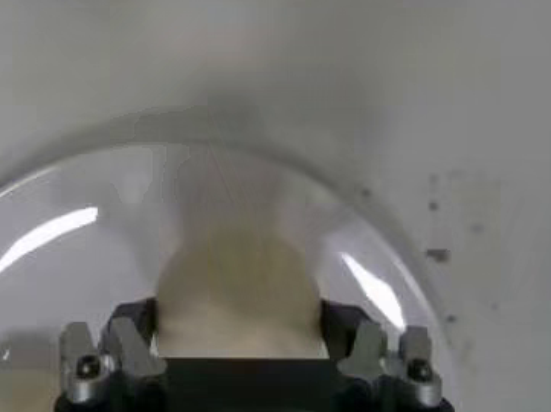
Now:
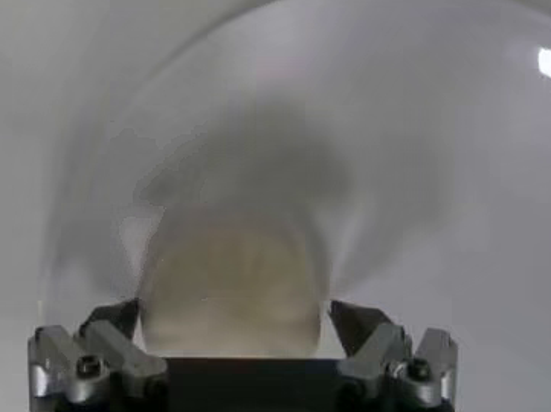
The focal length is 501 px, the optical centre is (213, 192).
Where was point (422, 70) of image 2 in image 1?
[174, 208]
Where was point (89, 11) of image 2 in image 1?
out of view
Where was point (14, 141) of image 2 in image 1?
out of view
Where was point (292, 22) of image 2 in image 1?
[52, 182]
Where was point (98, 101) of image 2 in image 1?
out of view
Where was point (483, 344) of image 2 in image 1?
out of view
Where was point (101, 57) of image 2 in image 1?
out of view
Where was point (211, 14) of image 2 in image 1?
out of view
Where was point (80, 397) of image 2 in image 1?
on the gripper
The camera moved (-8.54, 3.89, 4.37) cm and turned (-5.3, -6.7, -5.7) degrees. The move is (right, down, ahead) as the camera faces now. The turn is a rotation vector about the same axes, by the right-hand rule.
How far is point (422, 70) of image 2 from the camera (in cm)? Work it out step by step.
Match in image 1: (174, 208)
Lens distortion: small
Corrected for the turn = (174, 208) rotated by (5.3, 6.7, 5.7) degrees = (234, 161)
Shift in x = 234 - 422 = -188 px
Pixels from centre = 234 - 213 = 21 px
Depth = (focal length * move right - pixels from centre * move ahead) / shift = (501 * (-8.54) - 21 * 4.37) / (-188) = (-4278.54 - 91.77) / (-188) = -4370.31 / (-188) = 23.2 cm
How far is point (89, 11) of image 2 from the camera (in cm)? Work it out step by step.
Match in image 1: out of view, so can't triangulate
Depth by eye: about 24.3 cm
